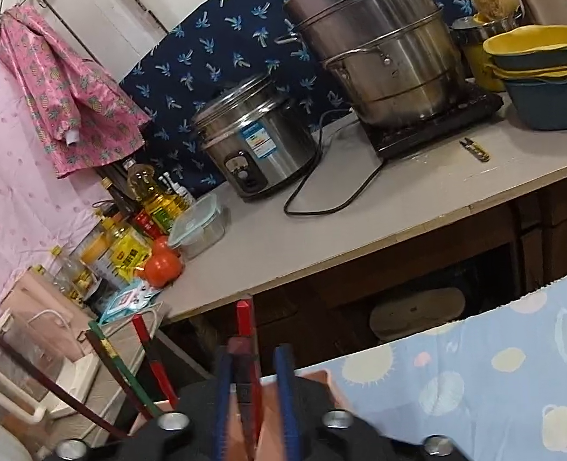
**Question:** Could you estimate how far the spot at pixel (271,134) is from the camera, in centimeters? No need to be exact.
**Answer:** 72 cm from the camera.

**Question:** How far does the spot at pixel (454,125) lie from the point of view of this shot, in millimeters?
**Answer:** It's about 539 mm away.

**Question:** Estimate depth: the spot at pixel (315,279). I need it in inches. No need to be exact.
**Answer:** Looks like 25 in.

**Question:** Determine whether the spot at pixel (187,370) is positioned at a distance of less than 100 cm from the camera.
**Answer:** Yes.

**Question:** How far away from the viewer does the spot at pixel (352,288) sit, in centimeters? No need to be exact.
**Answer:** Maybe 64 cm.

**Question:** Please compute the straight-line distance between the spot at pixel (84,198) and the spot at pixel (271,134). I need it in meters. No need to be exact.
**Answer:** It's about 0.67 m.

